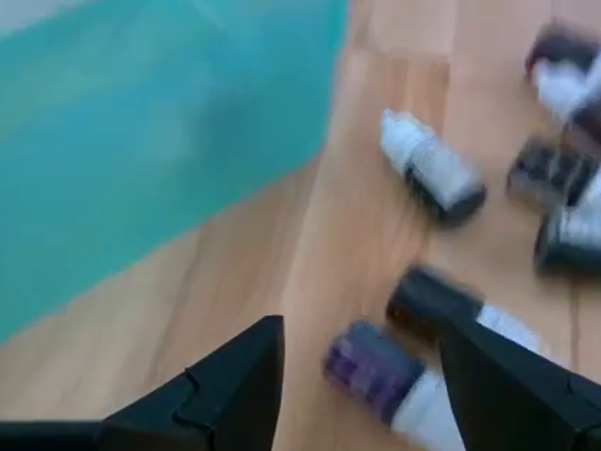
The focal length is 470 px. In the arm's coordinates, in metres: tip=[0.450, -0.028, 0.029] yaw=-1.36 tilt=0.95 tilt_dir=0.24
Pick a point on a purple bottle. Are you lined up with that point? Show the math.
Purple bottle: pixel (381, 373)
Spot straight below the gripper: (364, 358)
Error right in the picture ≈ 0.004 m
Error up in the picture ≈ -0.005 m
Picture right, in the arm's axes = (cos(yaw), sin(yaw)) = (cos(-1.36), sin(-1.36)) = (0.209, -0.978)
Picture up, in the arm's axes = (-sin(yaw), cos(yaw)) = (0.978, 0.209)
Move = error right · picture right + error up · picture up = 0.004 · (0.209, -0.978) + (-0.005) · (0.978, 0.209) = (-0.004, -0.005) m
Target = tip + move = (0.450, -0.028) + (-0.004, -0.005) = (0.446, -0.033) m
Distance to move = √((-0.004)² + (-0.005)²) = 0.006 m
Lined up (within 0.02 m)? 0.006 < 0.02, so yes
